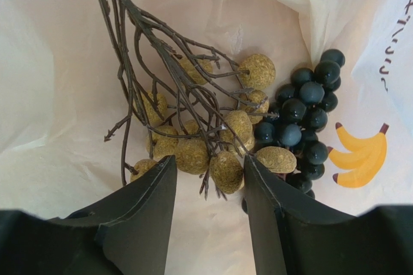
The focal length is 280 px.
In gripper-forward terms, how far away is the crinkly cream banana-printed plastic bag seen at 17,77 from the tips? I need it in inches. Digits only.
1.4
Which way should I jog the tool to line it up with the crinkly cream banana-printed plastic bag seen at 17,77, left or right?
left
